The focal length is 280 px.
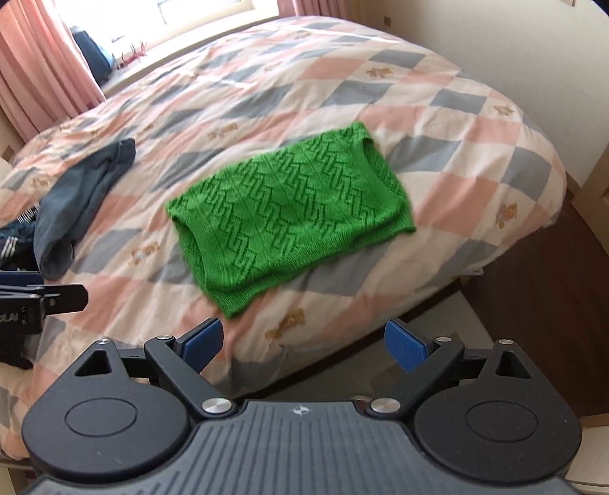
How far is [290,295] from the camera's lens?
1.342 ft

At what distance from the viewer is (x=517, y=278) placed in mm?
901

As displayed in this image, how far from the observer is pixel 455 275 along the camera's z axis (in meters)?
0.494

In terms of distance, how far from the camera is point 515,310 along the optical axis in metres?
0.848

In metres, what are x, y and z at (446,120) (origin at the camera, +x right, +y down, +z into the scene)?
(0.333, -0.329, 0.546)

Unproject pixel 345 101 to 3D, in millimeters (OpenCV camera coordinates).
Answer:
(104, -402, 628)

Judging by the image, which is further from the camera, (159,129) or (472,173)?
(159,129)

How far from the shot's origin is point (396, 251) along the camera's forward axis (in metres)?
0.426

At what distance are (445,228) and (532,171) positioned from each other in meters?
0.302

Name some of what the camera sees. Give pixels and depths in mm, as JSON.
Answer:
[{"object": "checked pink-and-grey quilt", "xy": [438, 126], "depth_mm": 542}]

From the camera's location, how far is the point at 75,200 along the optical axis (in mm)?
546

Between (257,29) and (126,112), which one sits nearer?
(126,112)

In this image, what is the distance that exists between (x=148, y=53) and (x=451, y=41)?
7.382 feet

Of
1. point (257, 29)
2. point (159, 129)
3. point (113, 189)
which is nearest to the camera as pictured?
point (113, 189)

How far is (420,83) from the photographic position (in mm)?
632

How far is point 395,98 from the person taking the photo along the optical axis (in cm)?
60.9

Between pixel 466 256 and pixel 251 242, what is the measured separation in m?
0.384

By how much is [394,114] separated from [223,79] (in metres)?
0.635
